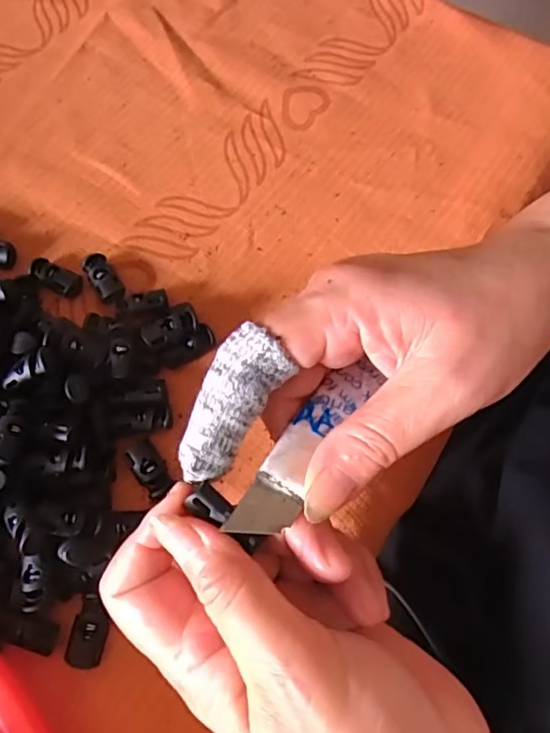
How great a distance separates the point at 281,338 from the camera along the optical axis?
6.97 inches

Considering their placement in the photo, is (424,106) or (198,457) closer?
(198,457)

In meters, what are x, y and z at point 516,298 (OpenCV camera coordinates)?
(0.074, -0.021, 0.179)

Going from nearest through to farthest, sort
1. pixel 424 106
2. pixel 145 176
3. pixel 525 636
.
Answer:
pixel 525 636, pixel 145 176, pixel 424 106

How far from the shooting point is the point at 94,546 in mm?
224

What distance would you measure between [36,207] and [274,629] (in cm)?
25.9

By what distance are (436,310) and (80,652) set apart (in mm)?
183

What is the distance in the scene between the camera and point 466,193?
326 mm

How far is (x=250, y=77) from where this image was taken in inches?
13.95

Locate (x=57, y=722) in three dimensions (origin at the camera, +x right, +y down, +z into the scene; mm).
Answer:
(-82, 134, 209)

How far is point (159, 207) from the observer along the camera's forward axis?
31.3 centimetres

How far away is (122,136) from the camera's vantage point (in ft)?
1.089

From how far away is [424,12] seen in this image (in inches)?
15.11

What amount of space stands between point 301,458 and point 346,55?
0.295 m

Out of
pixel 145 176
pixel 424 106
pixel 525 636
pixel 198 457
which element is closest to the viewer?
pixel 198 457

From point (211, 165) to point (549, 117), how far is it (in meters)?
0.208

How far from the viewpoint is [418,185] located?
1.075 feet

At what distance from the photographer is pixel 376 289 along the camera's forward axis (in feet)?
0.582

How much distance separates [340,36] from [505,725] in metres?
0.400

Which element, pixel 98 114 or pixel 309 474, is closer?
pixel 309 474

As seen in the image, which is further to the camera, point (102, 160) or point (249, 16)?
point (249, 16)

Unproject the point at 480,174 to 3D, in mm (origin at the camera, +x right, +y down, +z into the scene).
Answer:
(117, -110, 331)

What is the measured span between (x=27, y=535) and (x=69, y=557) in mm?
18
